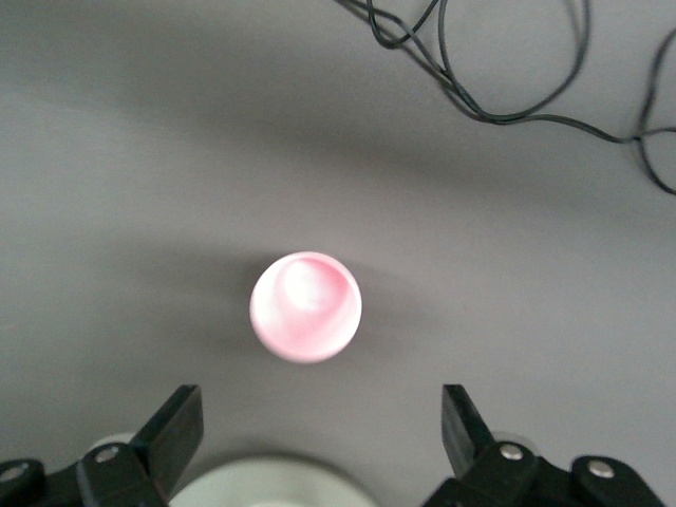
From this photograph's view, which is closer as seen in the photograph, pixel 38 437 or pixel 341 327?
pixel 341 327

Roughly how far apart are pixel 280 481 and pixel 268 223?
0.708 feet

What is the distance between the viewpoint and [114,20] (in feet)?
1.131

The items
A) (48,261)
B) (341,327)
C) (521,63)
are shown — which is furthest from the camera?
(48,261)

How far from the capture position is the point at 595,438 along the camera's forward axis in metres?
0.385

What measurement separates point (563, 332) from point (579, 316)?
20 millimetres

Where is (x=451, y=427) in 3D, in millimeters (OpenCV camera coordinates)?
(36, 57, 134)

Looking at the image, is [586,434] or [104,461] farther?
[586,434]

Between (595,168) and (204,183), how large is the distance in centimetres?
34.4

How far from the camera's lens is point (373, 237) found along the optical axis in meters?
0.365

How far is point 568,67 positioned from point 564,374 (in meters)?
0.274

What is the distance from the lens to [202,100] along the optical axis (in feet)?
1.154

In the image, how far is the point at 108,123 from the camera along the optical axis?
35.5 centimetres

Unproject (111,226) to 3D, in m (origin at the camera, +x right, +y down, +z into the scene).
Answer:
(-0.207, -0.026, 0.365)

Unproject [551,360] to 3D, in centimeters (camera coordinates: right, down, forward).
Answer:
(19.5, 9.8, 37.6)

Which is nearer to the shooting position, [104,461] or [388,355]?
[104,461]

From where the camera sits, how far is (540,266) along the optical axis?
0.366 meters

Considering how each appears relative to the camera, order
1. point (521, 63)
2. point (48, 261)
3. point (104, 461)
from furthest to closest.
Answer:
point (48, 261), point (521, 63), point (104, 461)

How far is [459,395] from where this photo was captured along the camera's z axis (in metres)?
0.138

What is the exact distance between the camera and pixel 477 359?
0.377 m

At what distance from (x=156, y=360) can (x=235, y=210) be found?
0.160m

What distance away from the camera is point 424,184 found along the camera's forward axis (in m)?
0.359

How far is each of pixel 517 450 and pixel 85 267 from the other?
1.271 feet
